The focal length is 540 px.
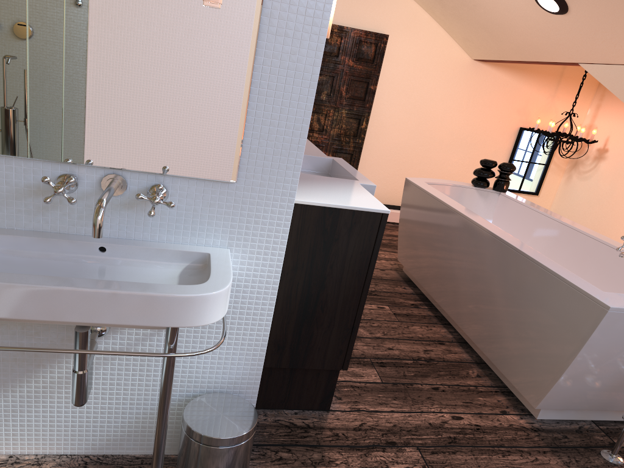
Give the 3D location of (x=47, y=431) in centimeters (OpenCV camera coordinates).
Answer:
(-82, 54, 167)

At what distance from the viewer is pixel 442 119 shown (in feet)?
16.6

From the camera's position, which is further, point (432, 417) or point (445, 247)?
point (445, 247)

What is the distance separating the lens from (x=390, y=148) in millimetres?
5083

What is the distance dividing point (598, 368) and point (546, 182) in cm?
387

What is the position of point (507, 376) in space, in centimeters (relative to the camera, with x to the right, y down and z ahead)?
(89, 55, 245)

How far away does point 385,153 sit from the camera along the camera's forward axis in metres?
5.09

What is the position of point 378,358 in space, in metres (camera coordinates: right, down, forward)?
(0.32, 0.50, 2.63)

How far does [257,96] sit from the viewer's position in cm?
136

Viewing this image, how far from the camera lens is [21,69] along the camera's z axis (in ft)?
4.02

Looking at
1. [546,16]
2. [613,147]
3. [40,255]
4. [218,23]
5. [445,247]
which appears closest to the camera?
[218,23]

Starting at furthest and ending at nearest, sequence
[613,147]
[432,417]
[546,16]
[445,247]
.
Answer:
[613,147] → [546,16] → [445,247] → [432,417]

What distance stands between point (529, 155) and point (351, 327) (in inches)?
162

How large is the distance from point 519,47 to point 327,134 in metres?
1.71

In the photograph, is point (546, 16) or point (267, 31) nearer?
point (267, 31)

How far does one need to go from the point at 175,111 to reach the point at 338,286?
857 millimetres

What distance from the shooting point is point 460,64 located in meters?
4.91

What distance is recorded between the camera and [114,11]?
4.00 feet

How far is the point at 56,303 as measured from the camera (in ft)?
3.69

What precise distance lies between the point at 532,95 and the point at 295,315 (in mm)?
4239

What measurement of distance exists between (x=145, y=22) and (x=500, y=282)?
1.91 m

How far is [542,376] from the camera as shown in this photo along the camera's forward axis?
7.21ft

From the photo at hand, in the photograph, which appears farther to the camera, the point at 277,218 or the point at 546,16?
the point at 546,16
